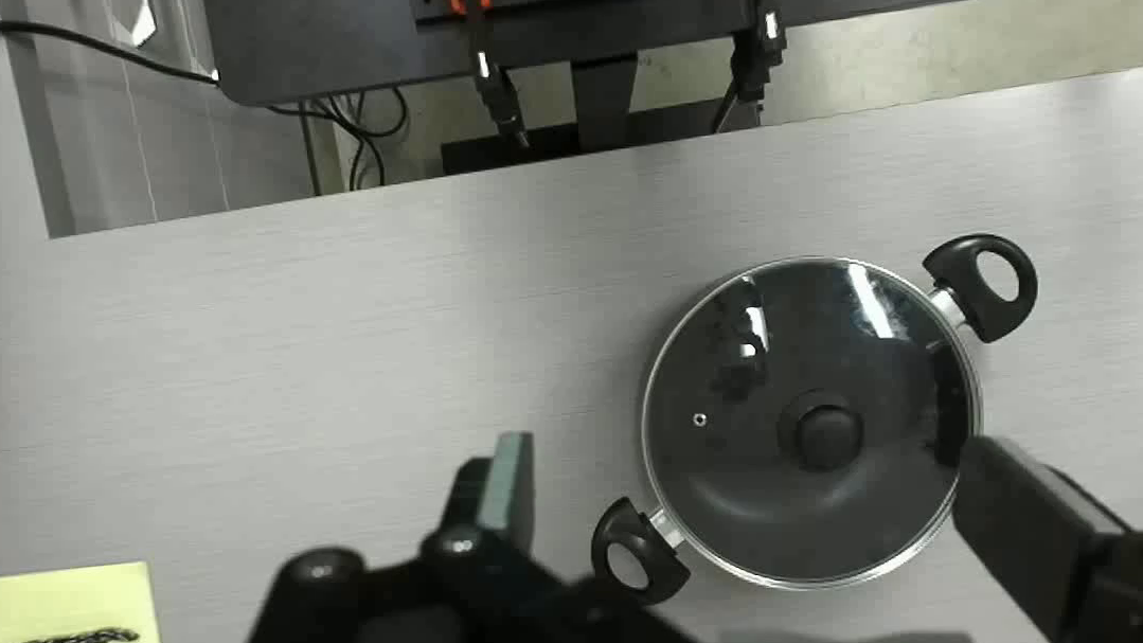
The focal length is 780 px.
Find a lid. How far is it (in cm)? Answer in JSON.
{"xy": [764, 498], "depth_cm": 60.6}
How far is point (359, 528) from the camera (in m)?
0.723
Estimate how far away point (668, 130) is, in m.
1.503
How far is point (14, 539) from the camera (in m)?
0.738
